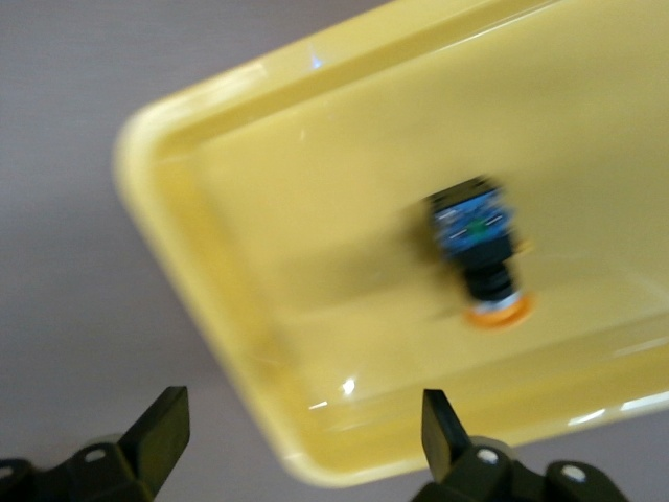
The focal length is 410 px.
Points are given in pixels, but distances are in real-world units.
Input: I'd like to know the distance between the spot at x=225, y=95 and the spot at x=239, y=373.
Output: It's about 155 millimeters.
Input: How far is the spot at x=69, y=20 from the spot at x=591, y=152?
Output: Straight line: 269 millimeters.
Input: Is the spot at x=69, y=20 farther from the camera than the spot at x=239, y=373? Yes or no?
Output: No.
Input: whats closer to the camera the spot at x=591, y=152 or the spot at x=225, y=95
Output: I'd say the spot at x=225, y=95.
